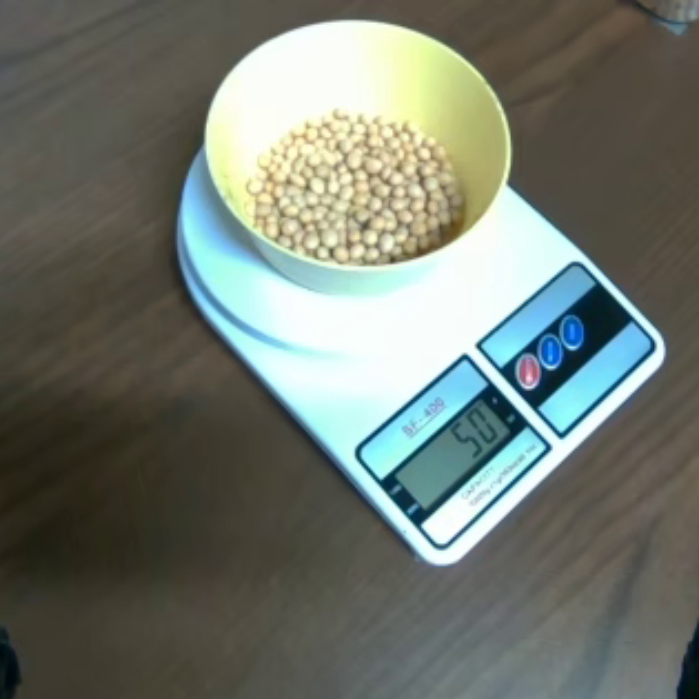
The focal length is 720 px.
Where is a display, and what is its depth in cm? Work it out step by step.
Location: (469, 440)
Endpoints: (408, 492), (497, 415)
Size in pixels = √((497 - 408)² + (492 - 415)²) = 118 px
True size ≈ 5.1 cm
Depth = focal length × true size / size in pixels = 720 × 5.1 / 118 = 31.1 cm
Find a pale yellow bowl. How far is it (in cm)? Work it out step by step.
Location: (365, 67)
Endpoints: (234, 213), (488, 86)
Size in pixels = √((488 - 234)² + (213 - 86)²) = 284 px
True size ≈ 11.5 cm
Depth = focal length × true size / size in pixels = 720 × 11.5 / 284 = 29.2 cm
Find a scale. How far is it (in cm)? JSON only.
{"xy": [449, 380], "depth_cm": 31.1}
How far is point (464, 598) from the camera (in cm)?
29.9
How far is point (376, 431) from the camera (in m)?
0.301
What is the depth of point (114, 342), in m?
0.334
